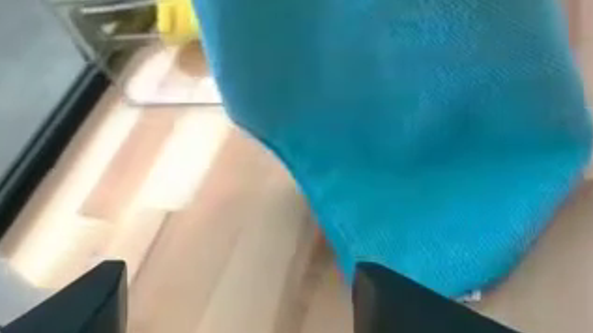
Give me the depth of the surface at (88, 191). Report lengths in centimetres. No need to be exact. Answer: The camera is 41 cm from the surface at (88, 191).
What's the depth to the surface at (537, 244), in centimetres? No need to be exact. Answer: It's roughly 29 cm from the lens.
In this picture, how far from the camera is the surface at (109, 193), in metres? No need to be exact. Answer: I'd say 0.40 m.
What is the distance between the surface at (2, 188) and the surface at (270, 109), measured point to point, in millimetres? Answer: Straight line: 250 mm.
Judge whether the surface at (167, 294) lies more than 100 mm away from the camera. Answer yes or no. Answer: Yes.
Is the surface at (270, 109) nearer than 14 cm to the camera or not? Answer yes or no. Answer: No.
